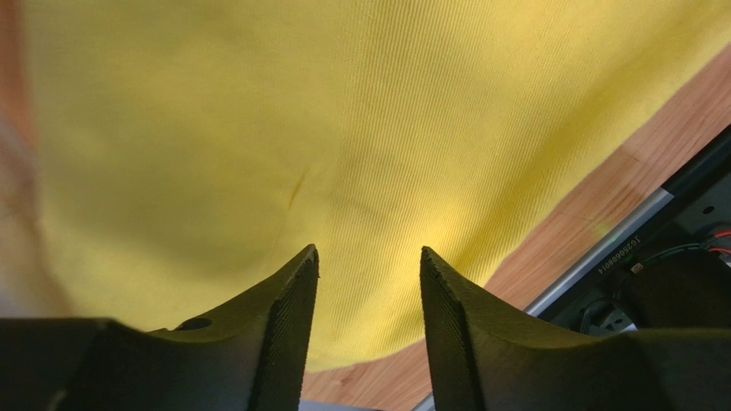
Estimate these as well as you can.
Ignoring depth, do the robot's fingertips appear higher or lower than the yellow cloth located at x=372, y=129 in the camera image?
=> Lower.
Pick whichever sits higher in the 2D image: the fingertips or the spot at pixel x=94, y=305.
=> The fingertips.
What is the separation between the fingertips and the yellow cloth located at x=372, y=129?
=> 6.3 cm.
